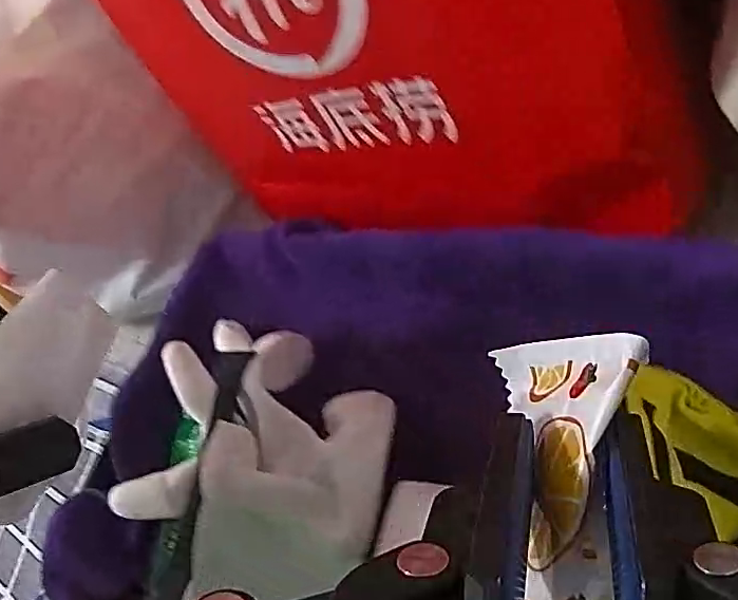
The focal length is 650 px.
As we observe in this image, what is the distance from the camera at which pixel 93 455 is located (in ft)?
1.188

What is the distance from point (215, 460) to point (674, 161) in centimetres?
20.0

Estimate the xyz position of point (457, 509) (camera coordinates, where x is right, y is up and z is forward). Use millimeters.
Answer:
(12, -31, 92)

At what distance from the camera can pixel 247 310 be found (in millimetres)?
333

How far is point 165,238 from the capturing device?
360mm

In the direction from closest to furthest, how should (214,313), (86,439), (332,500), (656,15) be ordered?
(656,15) → (332,500) → (214,313) → (86,439)

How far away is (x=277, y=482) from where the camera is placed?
0.235 metres

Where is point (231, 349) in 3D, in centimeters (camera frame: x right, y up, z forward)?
(-6.6, -2.3, 30.3)

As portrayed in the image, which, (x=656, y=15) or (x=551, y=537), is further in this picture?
(x=656, y=15)

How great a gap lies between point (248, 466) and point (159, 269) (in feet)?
0.551

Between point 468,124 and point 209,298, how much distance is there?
0.180 metres

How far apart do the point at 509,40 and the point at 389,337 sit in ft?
0.469

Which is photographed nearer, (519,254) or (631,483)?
(631,483)

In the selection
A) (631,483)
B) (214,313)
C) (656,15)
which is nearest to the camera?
(631,483)

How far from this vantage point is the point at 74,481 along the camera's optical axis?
0.360 metres

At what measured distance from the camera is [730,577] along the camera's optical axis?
6.5cm

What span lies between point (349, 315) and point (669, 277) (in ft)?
0.483

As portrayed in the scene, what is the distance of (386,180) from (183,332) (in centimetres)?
13.9

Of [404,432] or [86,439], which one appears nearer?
[404,432]

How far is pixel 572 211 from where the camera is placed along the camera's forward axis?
228 millimetres

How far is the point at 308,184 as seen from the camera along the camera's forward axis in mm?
299

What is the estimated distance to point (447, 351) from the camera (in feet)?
0.868

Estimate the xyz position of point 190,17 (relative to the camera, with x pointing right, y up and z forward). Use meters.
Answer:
(-0.077, 0.108, 0.237)
